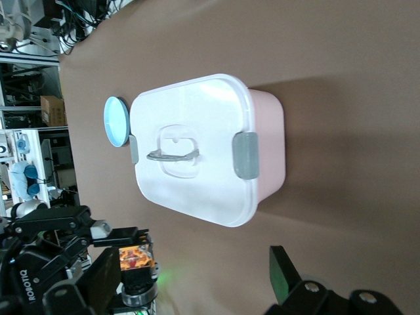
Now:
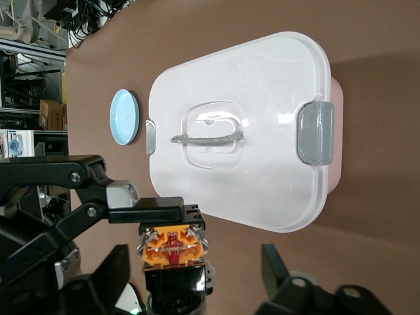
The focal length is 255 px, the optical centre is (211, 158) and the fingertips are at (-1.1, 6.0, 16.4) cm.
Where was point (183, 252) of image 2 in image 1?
[137, 260]
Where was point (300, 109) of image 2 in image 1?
[234, 136]
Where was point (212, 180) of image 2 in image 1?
[181, 186]
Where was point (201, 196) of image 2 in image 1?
[175, 199]
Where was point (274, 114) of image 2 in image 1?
[217, 139]
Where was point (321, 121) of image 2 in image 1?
[247, 147]
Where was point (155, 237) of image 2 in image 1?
[121, 253]
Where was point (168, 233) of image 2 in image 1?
[127, 251]
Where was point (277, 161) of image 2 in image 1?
[222, 175]
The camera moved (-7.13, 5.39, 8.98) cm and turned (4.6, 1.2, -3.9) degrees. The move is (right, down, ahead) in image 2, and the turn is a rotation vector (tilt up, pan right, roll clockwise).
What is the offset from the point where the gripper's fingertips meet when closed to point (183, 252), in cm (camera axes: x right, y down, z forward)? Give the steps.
Same point in image 1: (137, 260)
Lens distortion: small
Corrected for the turn = (137, 260) rotated by (-4.6, -1.2, 3.9) degrees = (121, 280)
Parallax in x = 121 - 183 = -62 px
Pixels from centre = 121 - 211 = -90 px
Depth = (focal length × move right - pixels from centre × move ahead) / parallax = (255 × (-7.13) - (-90) × 8.98) / (-62) = (-1818.15 - (-808.2)) / (-62) = -1009.95 / (-62) = 16.3 cm
Right of the camera = (x - centre x) × depth / focal length = (183 - 211) × 16.3 / 255 = -1.8 cm
Down from the camera = (y - centre y) × depth / focal length = (252 - 158) × 16.3 / 255 = 6.0 cm
From the fingertips = (right, down, depth) - fingertips = (-1.8, 6.0, 16.3) - (-1.1, 6.0, 16.4) = (-0.7, 0.0, -0.1) cm
Between the fingers? yes
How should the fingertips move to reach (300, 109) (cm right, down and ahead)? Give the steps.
Same point in image 1: (234, 136)
Lens distortion: small
Corrected for the turn = (234, 136) rotated by (-4.6, -1.2, 3.9) degrees = (229, 158)
Parallax in x = 229 - 300 = -71 px
Pixels from centre = 229 - 211 = 18 px
Depth = (focal length × move right - pixels from centre × move ahead) / parallax = (255 × (-7.13) - 18 × 8.98) / (-71) = (-1818.15 - 161.64) / (-71) = -1979.79 / (-71) = 27.9 cm
Right of the camera = (x - centre x) × depth / focal length = (300 - 211) × 27.9 / 255 = 9.7 cm
Down from the camera = (y - centre y) × depth / focal length = (109 - 158) × 27.9 / 255 = -5.4 cm
From the fingertips = (right, down, depth) - fingertips = (9.7, -5.4, 27.9) - (-1.1, 6.0, 16.4) = (10.8, -11.4, 11.5) cm
Between the fingers? no
